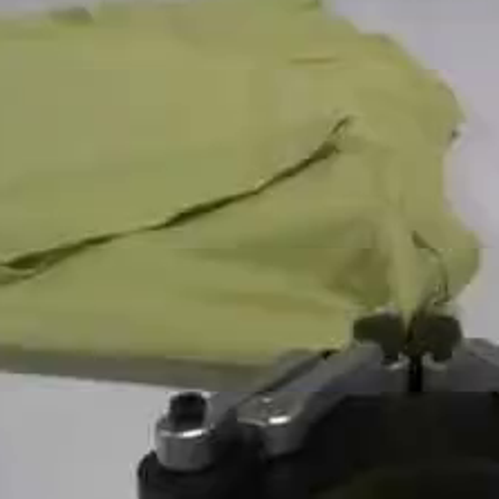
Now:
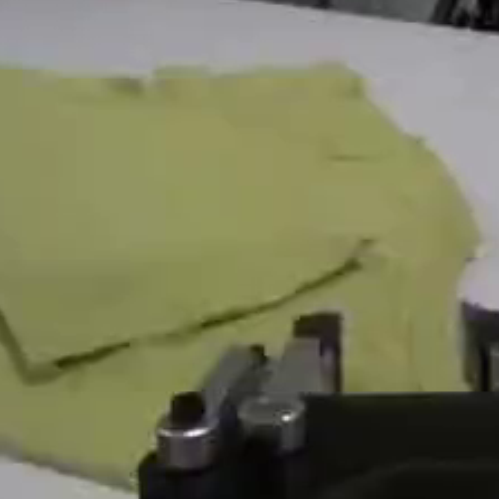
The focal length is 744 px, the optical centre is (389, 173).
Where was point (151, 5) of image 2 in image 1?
out of view
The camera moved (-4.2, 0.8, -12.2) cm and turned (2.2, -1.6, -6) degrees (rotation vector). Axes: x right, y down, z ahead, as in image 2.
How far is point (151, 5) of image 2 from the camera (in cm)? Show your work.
Match in image 1: out of view, so can't triangulate
Depth ≈ 69.9 cm
